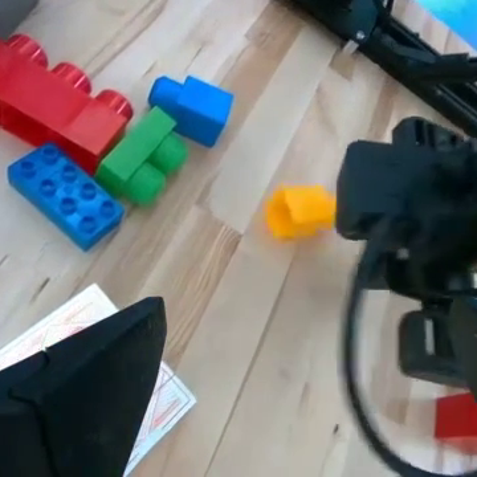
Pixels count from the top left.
How far in front of the end effector tip, along its axis, is the yellow brick located at (300, 210)? Tell me briefly. -> Still 0.220 m.
